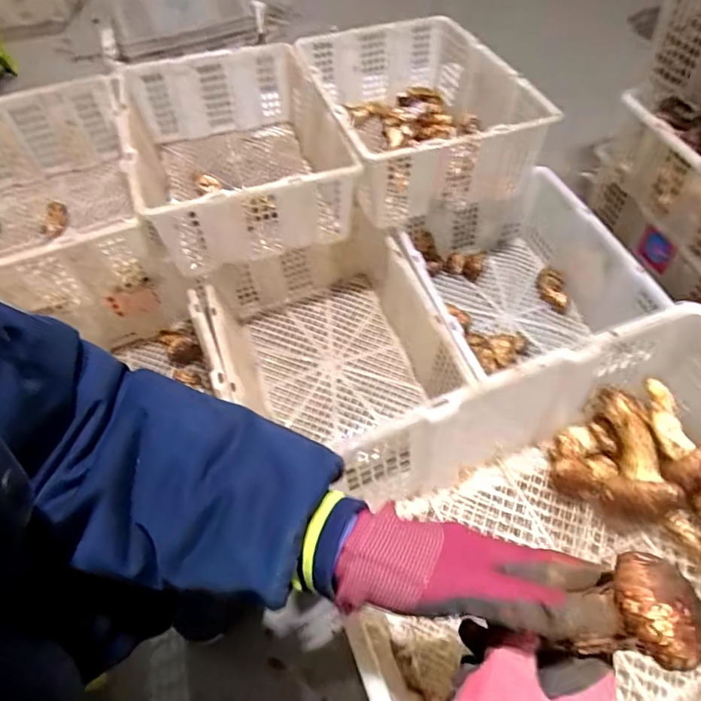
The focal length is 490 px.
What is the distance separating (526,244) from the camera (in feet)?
3.584

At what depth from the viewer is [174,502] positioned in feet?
0.963

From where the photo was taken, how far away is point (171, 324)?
1011 millimetres

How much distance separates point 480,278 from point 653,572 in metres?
0.814

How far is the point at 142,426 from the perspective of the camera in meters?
0.306

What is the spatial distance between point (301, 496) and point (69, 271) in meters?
0.700

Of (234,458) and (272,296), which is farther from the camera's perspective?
(272,296)

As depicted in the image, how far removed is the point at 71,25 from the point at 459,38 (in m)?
1.563

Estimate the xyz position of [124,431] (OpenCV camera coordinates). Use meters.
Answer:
(-0.140, 0.050, 0.305)

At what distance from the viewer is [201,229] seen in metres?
0.785

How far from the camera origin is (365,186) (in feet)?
2.802

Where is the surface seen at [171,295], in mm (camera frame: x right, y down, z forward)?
(-359, -111, 980)

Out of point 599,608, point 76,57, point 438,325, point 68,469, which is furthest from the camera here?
point 76,57

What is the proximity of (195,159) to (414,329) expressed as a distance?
0.611 m

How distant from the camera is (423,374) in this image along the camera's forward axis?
3.424ft

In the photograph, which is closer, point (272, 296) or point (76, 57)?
point (272, 296)

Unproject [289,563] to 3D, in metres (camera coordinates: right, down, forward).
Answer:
(-0.035, 0.120, 0.277)

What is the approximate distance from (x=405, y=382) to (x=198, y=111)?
0.744 meters

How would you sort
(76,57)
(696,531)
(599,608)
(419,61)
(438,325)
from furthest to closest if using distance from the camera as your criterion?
(76,57) > (419,61) > (438,325) > (696,531) > (599,608)

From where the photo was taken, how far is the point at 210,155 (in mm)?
1097

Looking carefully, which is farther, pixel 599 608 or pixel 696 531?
pixel 696 531

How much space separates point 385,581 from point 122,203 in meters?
0.987

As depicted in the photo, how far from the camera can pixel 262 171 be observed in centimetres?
106.6
